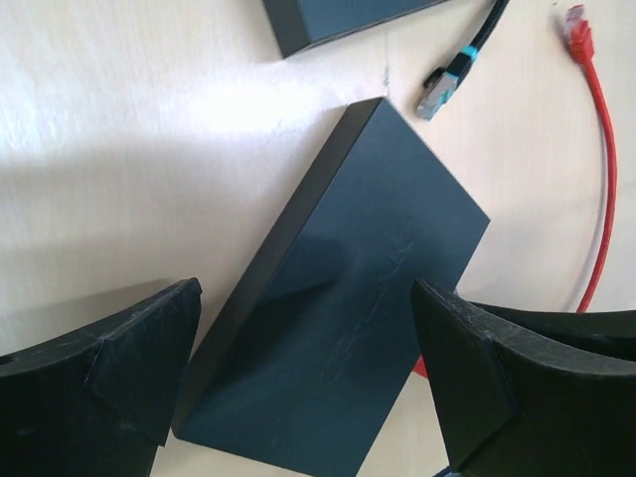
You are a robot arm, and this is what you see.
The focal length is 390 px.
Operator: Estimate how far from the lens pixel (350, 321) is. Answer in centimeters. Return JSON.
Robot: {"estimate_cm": 17.0}
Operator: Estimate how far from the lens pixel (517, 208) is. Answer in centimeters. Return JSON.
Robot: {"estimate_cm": 26.6}
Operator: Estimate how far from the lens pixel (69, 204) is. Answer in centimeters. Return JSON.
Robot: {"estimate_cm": 13.2}
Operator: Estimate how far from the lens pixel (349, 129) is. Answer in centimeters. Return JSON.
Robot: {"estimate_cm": 16.7}
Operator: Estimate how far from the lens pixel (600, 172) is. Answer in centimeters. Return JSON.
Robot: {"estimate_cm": 31.8}
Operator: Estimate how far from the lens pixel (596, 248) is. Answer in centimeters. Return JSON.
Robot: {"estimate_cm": 33.6}
